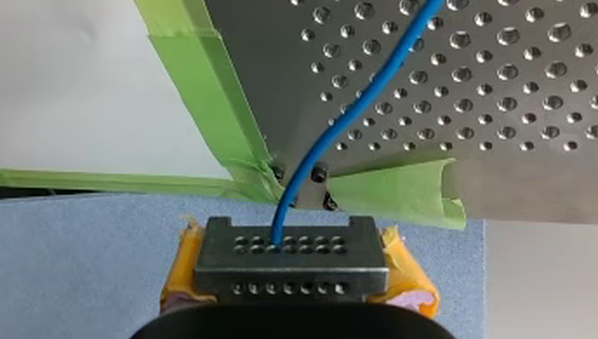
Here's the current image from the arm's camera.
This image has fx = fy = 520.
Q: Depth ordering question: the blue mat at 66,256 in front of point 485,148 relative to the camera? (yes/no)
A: no
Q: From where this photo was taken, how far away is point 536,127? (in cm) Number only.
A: 27.6
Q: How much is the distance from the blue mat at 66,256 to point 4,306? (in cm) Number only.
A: 13.2
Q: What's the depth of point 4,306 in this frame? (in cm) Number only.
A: 56.8
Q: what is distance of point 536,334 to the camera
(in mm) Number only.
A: 522
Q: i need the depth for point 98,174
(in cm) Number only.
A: 43.4
